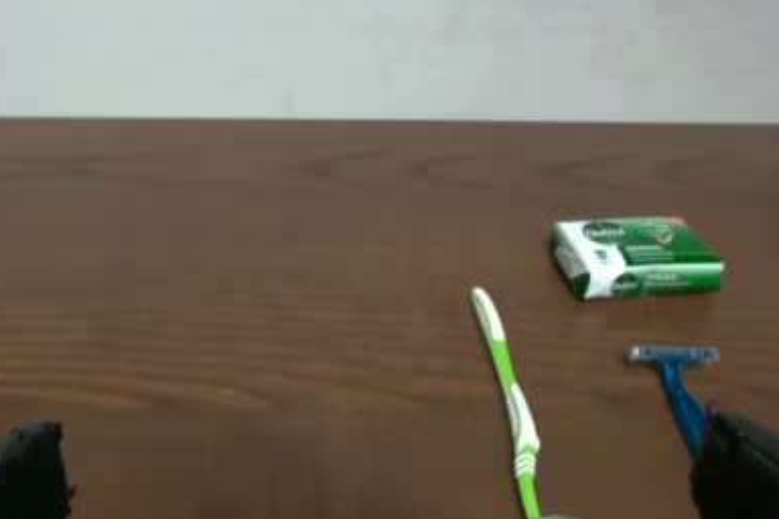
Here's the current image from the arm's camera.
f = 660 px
The physical length of the green-and-white Dettol soap packet seen at x=635, y=256 comes to roughly 93 millimetres.
